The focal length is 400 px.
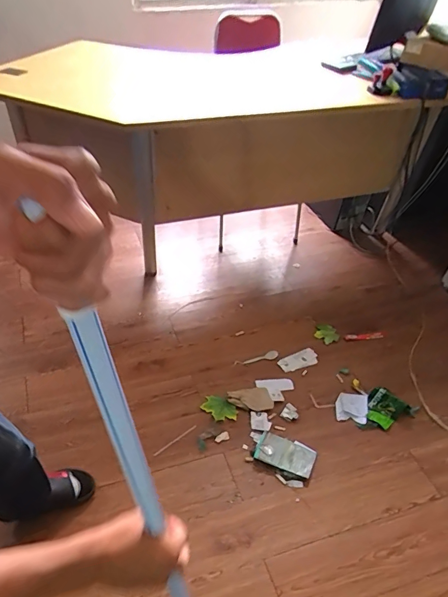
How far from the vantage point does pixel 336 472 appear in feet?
4.13

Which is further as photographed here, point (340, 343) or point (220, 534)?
point (340, 343)

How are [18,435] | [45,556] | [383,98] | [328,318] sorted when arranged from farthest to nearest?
[328,318], [383,98], [18,435], [45,556]

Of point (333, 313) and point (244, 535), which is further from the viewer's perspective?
point (333, 313)

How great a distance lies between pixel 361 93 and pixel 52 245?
1.80 m

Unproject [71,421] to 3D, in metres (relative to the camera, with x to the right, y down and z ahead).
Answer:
(-0.538, 0.435, 1.333)

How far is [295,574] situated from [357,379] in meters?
0.75

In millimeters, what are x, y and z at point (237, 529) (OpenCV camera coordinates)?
(40, 678, 1112)

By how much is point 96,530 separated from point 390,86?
183.0cm

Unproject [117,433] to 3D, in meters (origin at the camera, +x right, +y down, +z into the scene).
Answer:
(-0.090, 0.116, 0.325)

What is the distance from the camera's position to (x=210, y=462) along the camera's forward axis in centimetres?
126.8

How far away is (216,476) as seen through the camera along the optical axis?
4.033ft

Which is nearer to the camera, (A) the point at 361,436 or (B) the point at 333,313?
(A) the point at 361,436

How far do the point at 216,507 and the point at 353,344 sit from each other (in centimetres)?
89.6

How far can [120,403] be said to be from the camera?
31.4cm

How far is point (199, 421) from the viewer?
4.537ft

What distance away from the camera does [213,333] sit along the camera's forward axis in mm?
1734

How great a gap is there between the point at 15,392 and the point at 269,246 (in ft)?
4.81

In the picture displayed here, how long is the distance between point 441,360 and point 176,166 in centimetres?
131.0

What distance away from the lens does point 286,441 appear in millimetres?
1311

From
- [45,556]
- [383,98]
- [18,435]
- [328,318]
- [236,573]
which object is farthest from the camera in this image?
[328,318]

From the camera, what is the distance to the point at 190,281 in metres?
2.01

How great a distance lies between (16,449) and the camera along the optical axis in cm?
68.9
